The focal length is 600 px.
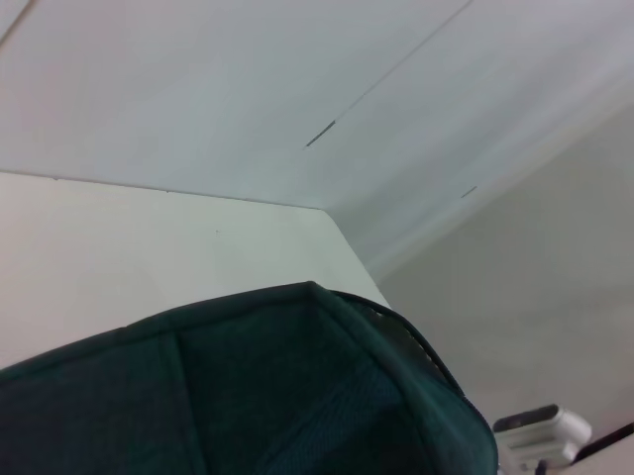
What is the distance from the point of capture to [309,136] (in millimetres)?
659

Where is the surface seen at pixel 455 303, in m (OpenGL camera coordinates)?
(0.395, -0.172, -1.653)

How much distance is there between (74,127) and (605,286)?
4.603ft

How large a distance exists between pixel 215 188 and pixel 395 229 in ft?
2.204

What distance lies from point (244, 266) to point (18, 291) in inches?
10.66

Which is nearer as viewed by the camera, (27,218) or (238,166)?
(27,218)

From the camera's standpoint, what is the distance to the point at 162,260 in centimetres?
53.6

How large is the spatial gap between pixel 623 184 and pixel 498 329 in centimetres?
47.3

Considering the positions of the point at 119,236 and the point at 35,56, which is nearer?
the point at 35,56

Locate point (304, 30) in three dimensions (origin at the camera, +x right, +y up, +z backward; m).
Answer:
(-0.005, 0.169, -0.486)

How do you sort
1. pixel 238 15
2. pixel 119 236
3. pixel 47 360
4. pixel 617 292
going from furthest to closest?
pixel 617 292 > pixel 119 236 > pixel 238 15 > pixel 47 360

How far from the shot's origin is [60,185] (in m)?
0.487

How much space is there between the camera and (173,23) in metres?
0.405

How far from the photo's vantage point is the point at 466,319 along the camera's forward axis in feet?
5.403

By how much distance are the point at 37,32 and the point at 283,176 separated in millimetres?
389

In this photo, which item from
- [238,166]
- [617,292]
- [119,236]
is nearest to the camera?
[119,236]

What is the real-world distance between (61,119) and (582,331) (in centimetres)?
143.7

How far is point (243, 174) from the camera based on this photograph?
2.164 ft

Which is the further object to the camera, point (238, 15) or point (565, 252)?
point (565, 252)

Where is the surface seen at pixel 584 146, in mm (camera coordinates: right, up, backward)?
(670, 229, -1489)

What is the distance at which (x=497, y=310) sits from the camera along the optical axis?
1.611 m

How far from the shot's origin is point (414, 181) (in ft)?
3.375

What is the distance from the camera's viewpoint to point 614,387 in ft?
5.020
